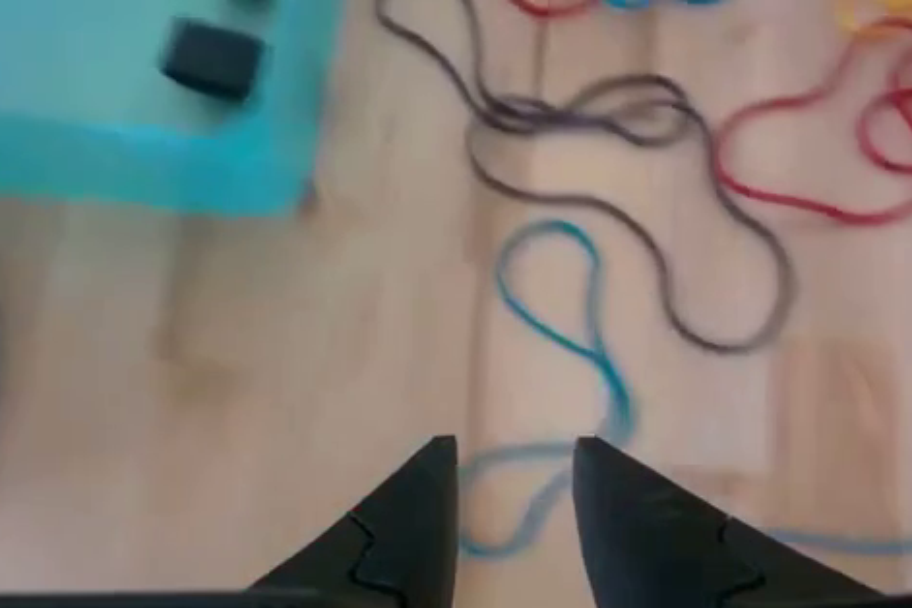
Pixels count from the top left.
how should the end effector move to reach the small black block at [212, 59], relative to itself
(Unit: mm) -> left 102, up 79 and forward 155
